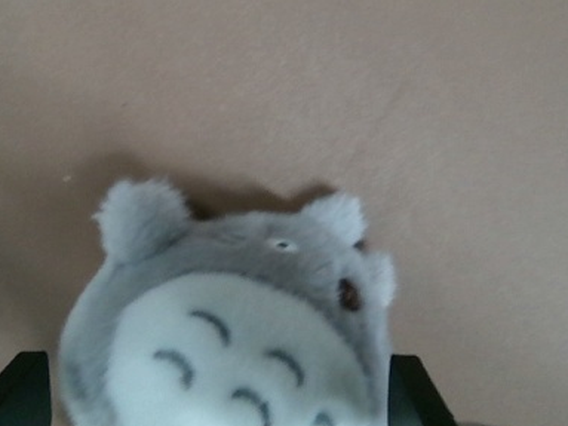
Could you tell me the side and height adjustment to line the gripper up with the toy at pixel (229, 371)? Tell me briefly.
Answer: The offset is 0.4 centimeters to the right and 1.2 centimeters up.
